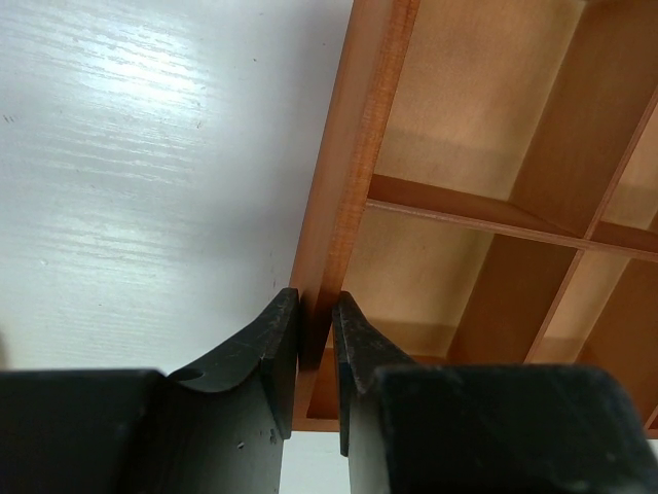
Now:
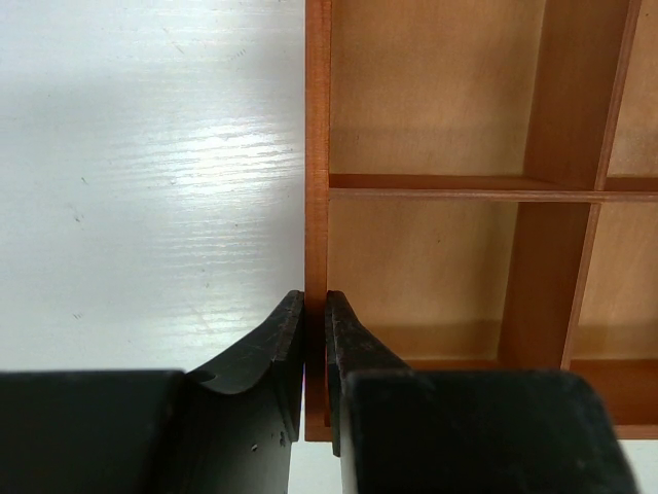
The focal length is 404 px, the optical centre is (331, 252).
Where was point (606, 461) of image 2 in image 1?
on the gripper
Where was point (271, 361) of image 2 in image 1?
on the gripper
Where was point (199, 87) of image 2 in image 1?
out of view
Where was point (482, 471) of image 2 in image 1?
on the gripper
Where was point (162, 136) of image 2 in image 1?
out of view
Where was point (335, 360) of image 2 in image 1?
on the gripper
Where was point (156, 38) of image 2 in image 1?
out of view
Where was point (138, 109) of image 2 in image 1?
out of view
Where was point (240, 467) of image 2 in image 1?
on the gripper
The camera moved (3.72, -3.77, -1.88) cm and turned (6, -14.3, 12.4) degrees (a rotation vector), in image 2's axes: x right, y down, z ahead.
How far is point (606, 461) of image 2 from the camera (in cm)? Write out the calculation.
Same point in image 1: it moves with the camera, so can't triangulate
Depth by eye: about 3.1 cm
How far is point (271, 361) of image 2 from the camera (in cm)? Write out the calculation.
Same point in image 1: it moves with the camera, so can't triangulate
Depth by eye: about 8.2 cm
